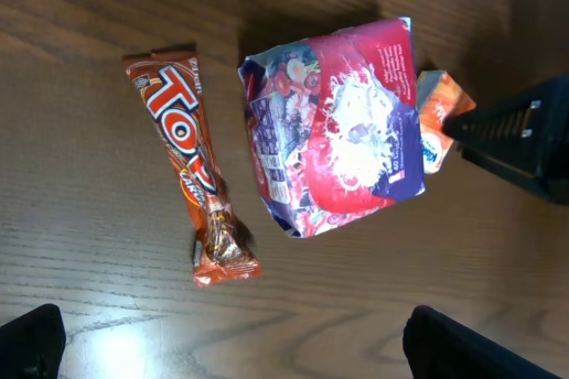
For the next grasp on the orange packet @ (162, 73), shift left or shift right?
Left.
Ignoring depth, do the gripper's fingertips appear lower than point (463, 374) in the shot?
No.
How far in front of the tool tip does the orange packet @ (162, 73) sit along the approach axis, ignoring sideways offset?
Roughly 17.6 cm.
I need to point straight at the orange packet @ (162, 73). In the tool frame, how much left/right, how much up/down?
Left by 4.6 cm / up by 4.3 cm.
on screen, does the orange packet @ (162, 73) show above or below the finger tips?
Above.
